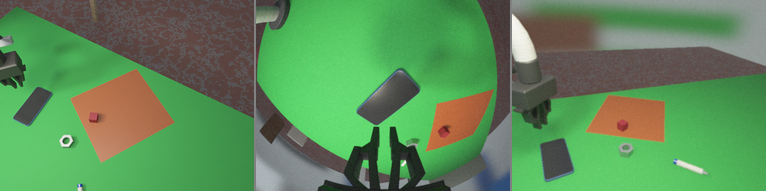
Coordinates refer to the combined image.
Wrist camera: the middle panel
[INFO] fingertip plane to the nut: 9.2 cm
[INFO] the marker relative to gripper: right 9.7 cm, down 38.3 cm, forward 9.5 cm
[INFO] finger alignment to the cube: right 19.2 cm, down 13.4 cm
[INFO] jaw tips to the cube forward along the approach axis: 8.8 cm
